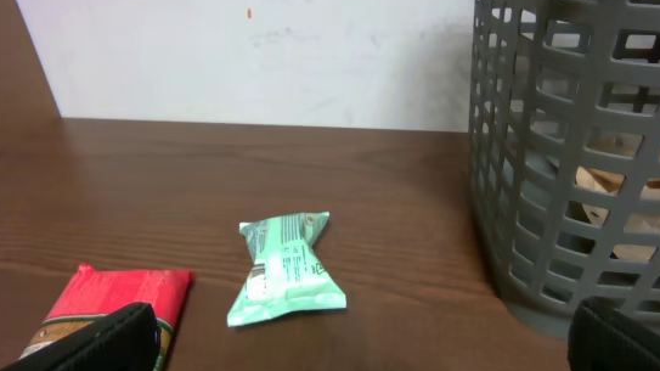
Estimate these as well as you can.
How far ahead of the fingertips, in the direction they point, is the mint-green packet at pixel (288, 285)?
16.4cm
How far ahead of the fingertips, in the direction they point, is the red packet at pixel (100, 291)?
16.1cm
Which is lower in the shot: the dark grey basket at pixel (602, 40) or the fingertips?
The fingertips
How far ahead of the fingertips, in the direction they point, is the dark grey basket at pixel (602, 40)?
11.3cm
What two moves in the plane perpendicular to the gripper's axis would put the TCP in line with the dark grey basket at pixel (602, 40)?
11.5cm to the right and 5.4cm up
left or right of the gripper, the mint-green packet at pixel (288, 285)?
Left
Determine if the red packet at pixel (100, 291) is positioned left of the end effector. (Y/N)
Y
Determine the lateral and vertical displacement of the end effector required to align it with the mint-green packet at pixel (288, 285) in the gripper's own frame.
4.1cm to the left and 12.5cm down
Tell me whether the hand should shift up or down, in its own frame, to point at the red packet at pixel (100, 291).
Down
